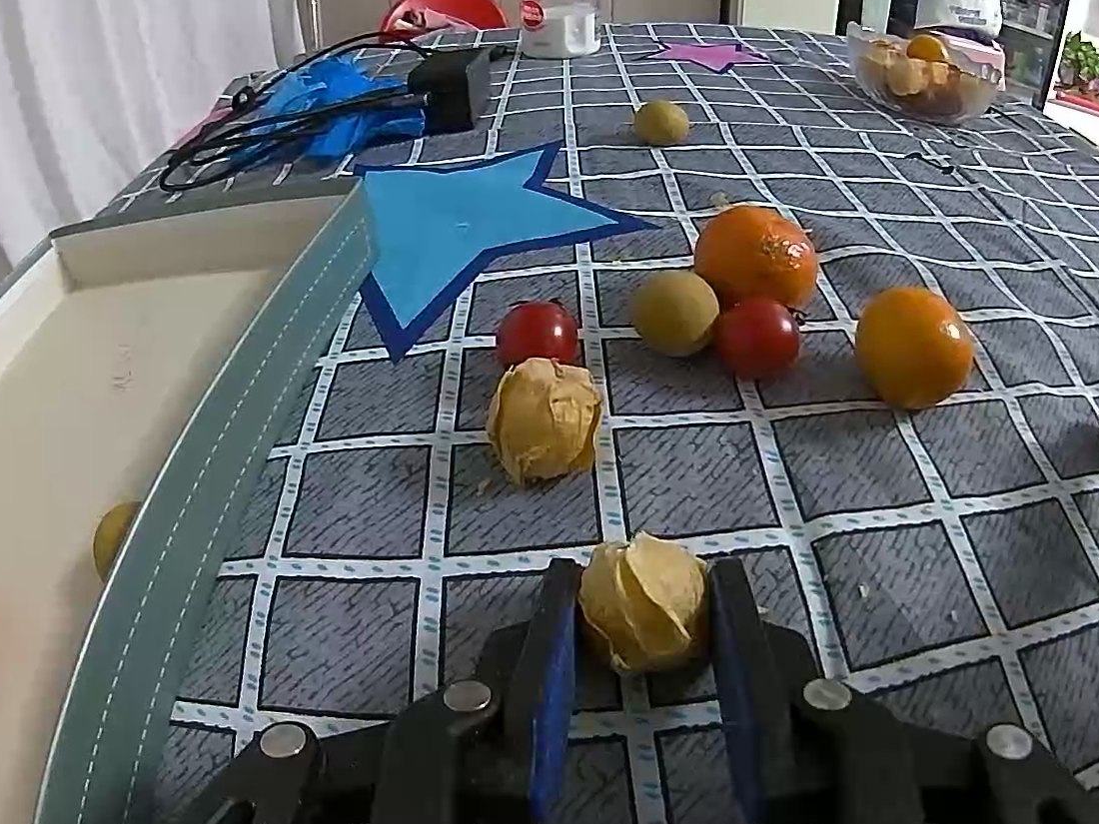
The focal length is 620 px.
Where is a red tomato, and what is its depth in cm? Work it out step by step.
Pixel: (533, 328)
Edges: (496, 336), (576, 330)
Span in pixels = sqrt((576 - 496)^2 + (336 - 330)^2) = 80 px
Physical span ≈ 2.2 cm
Distance = focal length * physical span / span in pixels = 620 * 2.2 / 80 = 17.1 cm
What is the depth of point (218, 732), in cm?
9.8
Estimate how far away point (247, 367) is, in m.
0.135
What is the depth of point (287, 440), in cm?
15.6
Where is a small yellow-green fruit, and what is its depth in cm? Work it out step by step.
Pixel: (676, 305)
Edges: (659, 351), (688, 270)
Span in pixels = sqrt((688 - 659)^2 + (351 - 270)^2) = 86 px
Physical span ≈ 2.5 cm
Distance = focal length * physical span / span in pixels = 620 * 2.5 / 86 = 18.0 cm
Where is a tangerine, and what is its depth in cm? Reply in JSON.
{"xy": [754, 251], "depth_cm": 17.4}
